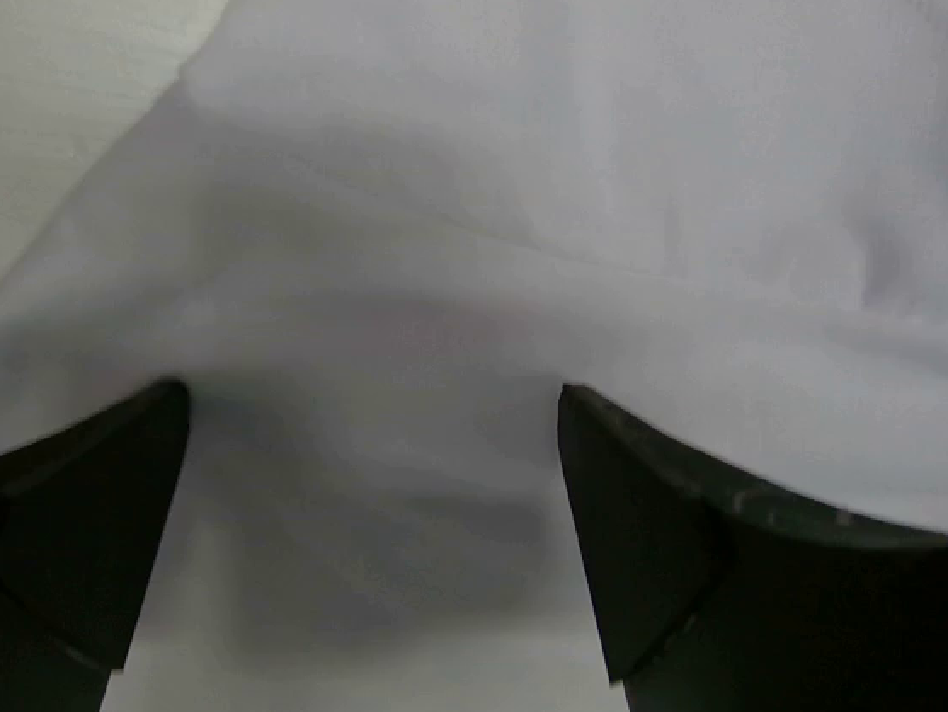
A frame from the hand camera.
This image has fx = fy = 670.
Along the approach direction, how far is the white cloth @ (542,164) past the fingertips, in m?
0.039 m
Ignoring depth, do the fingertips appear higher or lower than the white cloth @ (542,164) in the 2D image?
lower
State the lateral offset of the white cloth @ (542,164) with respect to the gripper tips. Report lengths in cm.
3.8 cm to the right
